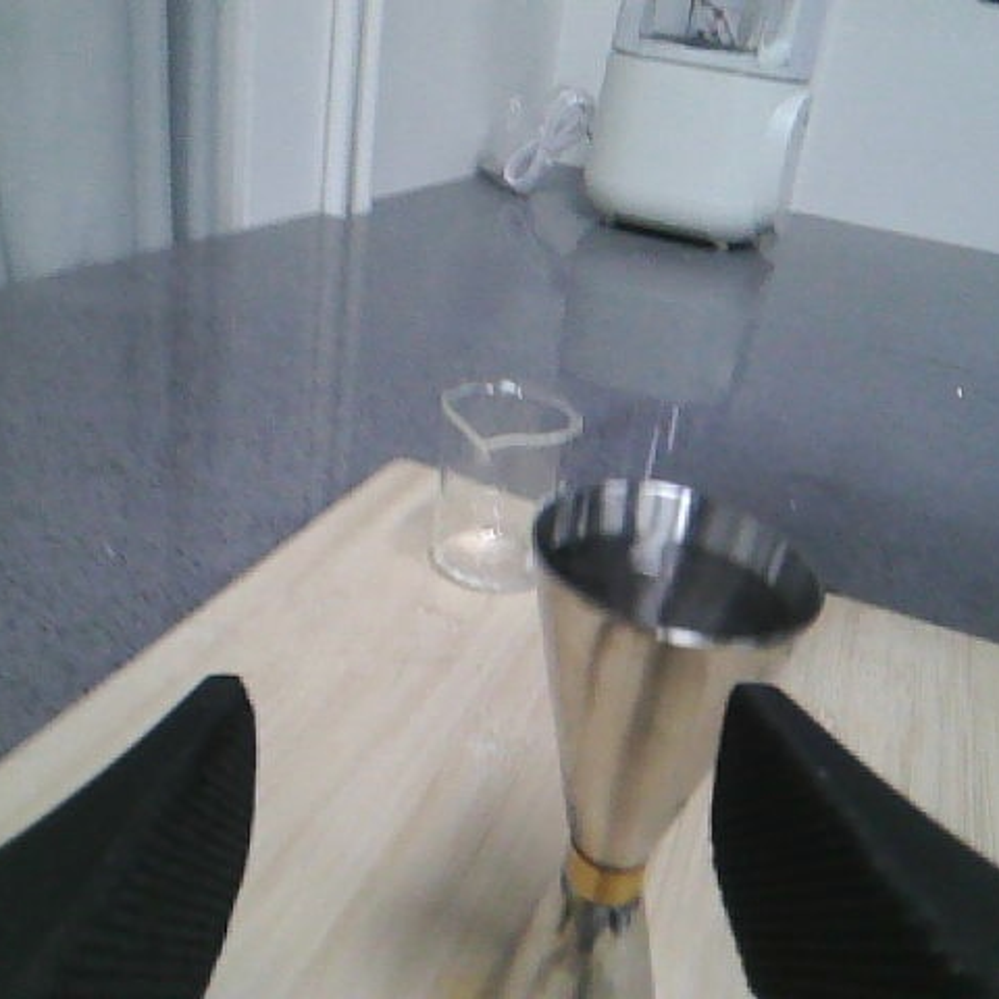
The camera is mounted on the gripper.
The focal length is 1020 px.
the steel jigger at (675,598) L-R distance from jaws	right by 3.3 centimetres
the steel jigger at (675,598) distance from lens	17.8 centimetres
